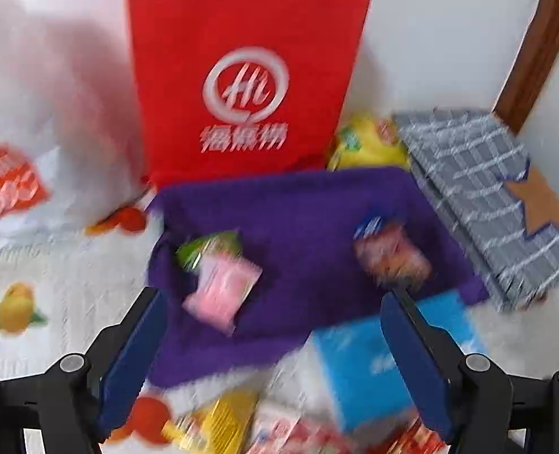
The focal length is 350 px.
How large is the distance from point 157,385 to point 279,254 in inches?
7.59

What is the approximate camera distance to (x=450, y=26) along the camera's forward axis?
438 millimetres

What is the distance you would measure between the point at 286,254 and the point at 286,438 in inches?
7.91

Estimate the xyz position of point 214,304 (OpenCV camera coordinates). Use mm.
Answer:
(-57, 69, 297)

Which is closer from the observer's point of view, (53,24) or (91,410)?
(91,410)

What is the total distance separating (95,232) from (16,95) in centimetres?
20.2

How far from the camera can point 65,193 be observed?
1.036 ft

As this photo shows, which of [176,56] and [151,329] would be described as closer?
[151,329]

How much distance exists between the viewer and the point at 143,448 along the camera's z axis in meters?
0.239

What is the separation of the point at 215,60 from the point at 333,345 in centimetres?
27.6

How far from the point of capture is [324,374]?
0.824 feet

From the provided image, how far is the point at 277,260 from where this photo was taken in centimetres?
38.4

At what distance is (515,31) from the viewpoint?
465 mm

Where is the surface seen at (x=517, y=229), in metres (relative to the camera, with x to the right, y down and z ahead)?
(0.354, 0.010, 0.429)

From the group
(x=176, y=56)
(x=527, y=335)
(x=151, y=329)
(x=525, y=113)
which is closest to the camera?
(x=151, y=329)

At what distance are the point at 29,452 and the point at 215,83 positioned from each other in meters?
0.409

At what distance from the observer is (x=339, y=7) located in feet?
0.900

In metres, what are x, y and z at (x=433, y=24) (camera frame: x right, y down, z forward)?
(0.241, -0.308, 0.432)

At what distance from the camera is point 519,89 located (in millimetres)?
543

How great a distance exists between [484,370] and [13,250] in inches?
18.34

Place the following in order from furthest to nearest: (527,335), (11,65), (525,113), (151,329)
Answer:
(525,113) → (527,335) → (11,65) → (151,329)

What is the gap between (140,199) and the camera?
16.68 inches

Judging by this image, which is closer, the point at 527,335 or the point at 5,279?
the point at 5,279
